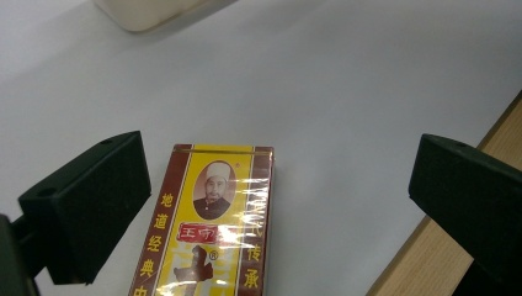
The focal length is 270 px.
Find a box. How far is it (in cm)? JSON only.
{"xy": [203, 257], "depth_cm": 12.0}
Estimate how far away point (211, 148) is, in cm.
15.2
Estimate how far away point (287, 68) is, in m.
0.220
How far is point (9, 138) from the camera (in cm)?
20.3
